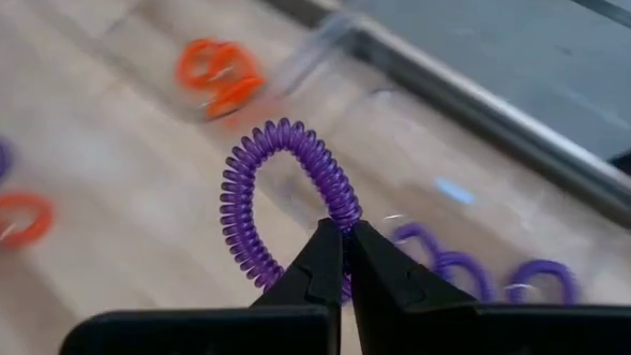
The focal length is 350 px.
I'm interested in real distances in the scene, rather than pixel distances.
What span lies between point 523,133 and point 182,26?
33.8 centimetres

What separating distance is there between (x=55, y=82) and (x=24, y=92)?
3.2 cm

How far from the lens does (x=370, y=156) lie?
0.976 ft

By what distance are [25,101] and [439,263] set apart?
0.411m

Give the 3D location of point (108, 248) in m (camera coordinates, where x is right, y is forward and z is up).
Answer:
(-0.170, 0.285, -0.058)

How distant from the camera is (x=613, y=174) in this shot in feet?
0.880

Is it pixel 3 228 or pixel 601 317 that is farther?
pixel 3 228

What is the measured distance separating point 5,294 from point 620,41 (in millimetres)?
1002

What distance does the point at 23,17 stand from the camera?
1.231ft

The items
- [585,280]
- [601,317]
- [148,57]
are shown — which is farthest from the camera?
[148,57]

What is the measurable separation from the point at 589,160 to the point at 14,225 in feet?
1.562

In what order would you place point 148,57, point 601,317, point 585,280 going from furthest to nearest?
point 148,57
point 585,280
point 601,317

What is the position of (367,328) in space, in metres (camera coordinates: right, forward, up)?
(0.012, 0.080, -0.035)

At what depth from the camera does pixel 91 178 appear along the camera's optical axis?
0.307 m

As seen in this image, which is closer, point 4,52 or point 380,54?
point 380,54

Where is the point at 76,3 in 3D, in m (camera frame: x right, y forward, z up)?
(-0.264, 0.378, 0.191)

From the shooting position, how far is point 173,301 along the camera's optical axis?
0.879 ft

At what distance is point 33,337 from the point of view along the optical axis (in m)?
0.265

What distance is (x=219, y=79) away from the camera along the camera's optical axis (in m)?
0.330

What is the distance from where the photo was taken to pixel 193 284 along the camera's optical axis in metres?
0.271

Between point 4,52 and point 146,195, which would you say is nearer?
point 146,195

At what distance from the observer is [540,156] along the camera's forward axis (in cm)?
28.1

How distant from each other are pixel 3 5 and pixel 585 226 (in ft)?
2.008
